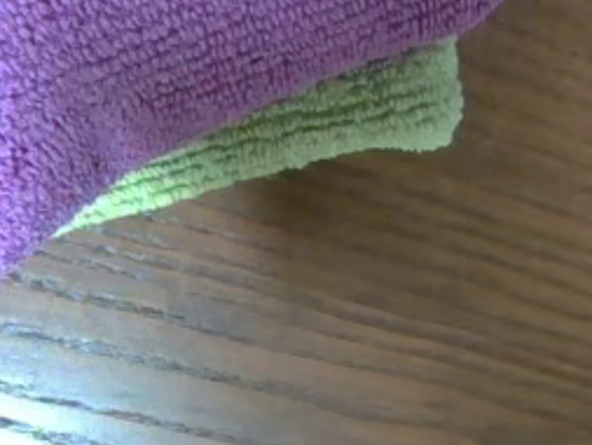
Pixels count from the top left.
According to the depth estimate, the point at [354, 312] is 172 millimeters from the camera.
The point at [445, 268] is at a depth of 173 millimeters.
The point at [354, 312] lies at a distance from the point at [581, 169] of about 64 millimeters.
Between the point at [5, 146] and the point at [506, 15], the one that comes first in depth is the point at [5, 146].
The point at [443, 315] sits 174 millimeters from the camera.
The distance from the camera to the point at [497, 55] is 170 millimeters.
